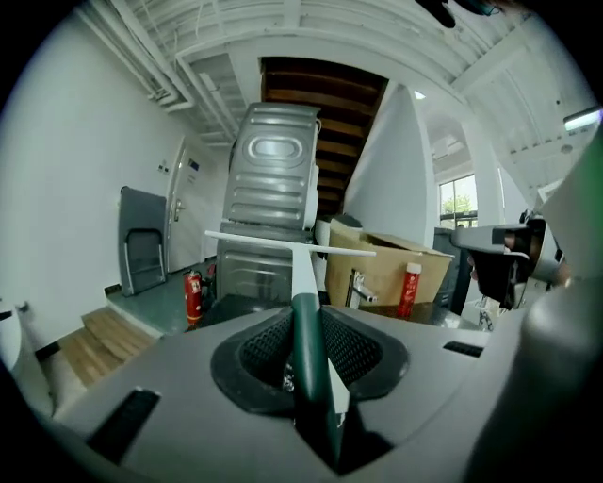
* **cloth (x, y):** Not in view.
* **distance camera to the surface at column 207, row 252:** 2573mm.
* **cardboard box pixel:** column 377, row 262
